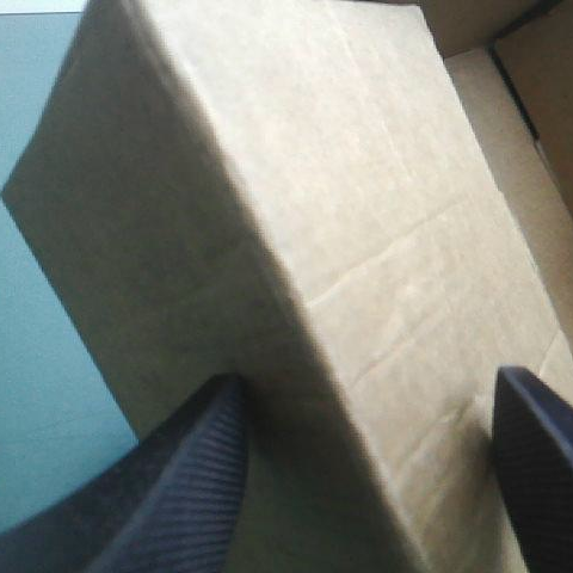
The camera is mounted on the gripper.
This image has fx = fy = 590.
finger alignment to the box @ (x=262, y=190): Left by 1.9 cm; up by 4.8 cm
